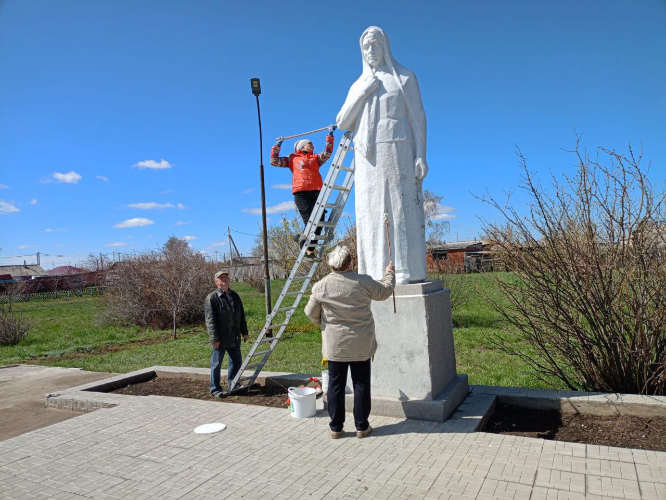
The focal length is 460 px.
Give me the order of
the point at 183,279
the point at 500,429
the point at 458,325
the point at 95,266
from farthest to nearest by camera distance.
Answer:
the point at 95,266, the point at 183,279, the point at 458,325, the point at 500,429

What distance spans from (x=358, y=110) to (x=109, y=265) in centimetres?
1818

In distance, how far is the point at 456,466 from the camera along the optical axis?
3758 millimetres

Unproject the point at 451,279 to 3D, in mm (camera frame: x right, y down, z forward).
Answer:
(3520, 870, 13625)

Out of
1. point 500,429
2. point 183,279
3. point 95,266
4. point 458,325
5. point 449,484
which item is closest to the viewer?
point 449,484

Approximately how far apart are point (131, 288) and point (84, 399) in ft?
36.1

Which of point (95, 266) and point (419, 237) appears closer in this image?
point (419, 237)

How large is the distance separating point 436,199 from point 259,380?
38234mm

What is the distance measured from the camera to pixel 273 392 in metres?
6.80

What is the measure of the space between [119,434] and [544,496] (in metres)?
4.36

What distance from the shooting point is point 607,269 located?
5258mm

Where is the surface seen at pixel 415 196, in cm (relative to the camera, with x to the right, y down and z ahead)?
(95, -62, 533)

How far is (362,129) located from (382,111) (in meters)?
0.30

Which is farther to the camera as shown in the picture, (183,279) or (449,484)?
(183,279)

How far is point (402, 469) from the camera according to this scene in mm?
3779

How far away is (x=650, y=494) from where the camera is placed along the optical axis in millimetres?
3186

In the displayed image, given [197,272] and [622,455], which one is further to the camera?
[197,272]

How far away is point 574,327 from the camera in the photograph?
5410mm

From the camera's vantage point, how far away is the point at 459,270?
14602mm

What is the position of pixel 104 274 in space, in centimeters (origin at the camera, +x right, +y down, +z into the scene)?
(-909, 98, 1833)

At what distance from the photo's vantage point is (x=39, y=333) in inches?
661

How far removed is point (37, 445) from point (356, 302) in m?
3.86

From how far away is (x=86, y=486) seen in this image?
393 cm
